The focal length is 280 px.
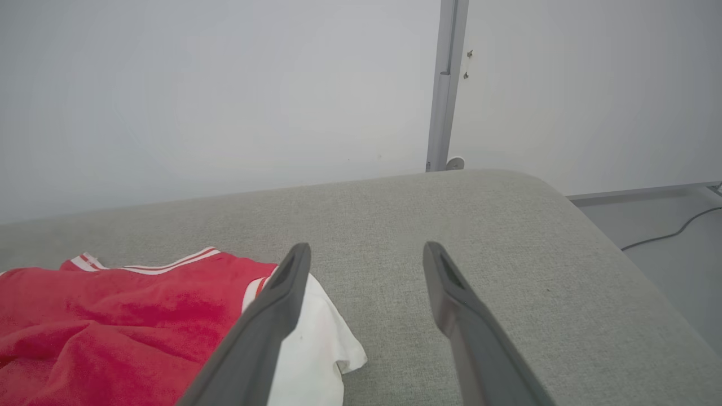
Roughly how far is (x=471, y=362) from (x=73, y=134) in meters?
0.681

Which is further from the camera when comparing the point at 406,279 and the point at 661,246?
the point at 661,246

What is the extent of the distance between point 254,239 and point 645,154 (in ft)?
3.384

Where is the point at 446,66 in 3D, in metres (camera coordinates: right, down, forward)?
(0.170, -0.267, 0.548)

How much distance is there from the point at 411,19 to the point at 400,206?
1.028ft

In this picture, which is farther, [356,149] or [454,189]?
[356,149]

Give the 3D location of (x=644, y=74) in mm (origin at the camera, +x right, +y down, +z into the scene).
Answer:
(656, -293, 607)

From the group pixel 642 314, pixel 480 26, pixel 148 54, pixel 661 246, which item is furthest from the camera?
pixel 661 246

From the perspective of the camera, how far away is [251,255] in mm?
302

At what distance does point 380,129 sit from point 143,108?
41.9 cm

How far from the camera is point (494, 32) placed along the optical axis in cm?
52.3

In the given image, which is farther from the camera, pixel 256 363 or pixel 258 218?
pixel 258 218

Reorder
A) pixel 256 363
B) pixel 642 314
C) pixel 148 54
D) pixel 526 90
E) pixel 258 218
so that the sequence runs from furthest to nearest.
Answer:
pixel 526 90 > pixel 148 54 > pixel 258 218 > pixel 642 314 > pixel 256 363

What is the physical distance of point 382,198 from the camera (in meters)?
0.376

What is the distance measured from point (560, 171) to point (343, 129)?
0.615 metres

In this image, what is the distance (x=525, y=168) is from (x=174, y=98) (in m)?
0.797

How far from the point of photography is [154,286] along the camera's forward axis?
0.801ft

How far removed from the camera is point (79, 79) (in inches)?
16.46

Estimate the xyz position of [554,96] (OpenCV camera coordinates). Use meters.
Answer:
(0.437, -0.238, 0.616)

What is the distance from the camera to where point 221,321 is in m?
0.223

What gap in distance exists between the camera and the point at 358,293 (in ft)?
0.853

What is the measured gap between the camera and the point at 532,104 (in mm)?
621

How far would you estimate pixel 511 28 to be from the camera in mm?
523
